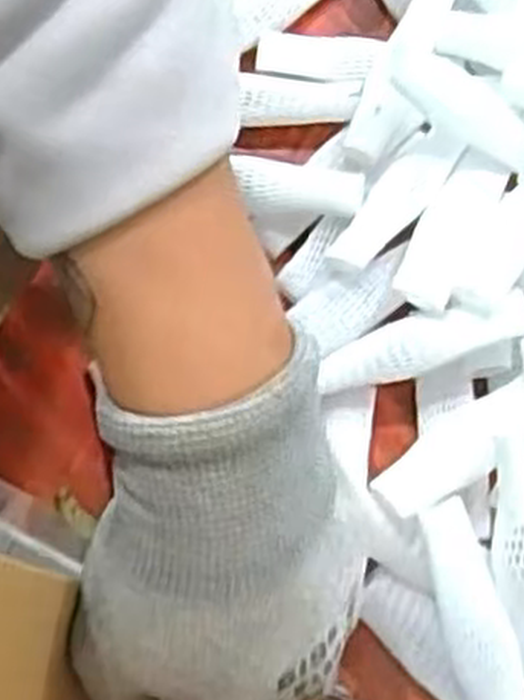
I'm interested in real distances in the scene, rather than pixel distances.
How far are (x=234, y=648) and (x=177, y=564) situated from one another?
29 millimetres

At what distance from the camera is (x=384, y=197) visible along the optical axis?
432 millimetres

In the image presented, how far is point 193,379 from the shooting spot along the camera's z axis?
266 mm

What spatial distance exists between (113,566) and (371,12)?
28.9cm

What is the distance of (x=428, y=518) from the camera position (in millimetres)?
380

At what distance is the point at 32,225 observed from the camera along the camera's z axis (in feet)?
0.836

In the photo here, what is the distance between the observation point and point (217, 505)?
26.4 centimetres

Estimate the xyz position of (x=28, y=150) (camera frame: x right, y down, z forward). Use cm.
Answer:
(-5.4, -4.6, 24.5)

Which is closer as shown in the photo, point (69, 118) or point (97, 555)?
point (69, 118)

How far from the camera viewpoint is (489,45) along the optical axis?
1.415ft

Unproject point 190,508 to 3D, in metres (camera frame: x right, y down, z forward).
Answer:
(-0.017, 0.037, 0.263)

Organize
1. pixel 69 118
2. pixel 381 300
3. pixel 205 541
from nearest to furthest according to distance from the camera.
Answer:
1. pixel 69 118
2. pixel 205 541
3. pixel 381 300

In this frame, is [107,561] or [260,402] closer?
[260,402]

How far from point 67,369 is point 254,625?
0.580 feet

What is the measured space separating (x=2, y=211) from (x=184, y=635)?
11.5cm

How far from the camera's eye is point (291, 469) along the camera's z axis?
27.0cm

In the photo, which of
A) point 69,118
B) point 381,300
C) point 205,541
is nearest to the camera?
point 69,118

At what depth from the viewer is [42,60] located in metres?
0.240

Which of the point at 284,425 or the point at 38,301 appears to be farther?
the point at 38,301

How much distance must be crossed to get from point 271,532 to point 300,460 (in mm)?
19

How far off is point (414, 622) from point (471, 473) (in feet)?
0.183

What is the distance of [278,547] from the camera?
10.90 inches

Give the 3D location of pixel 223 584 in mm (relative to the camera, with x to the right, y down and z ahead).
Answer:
(-9, 57, 274)
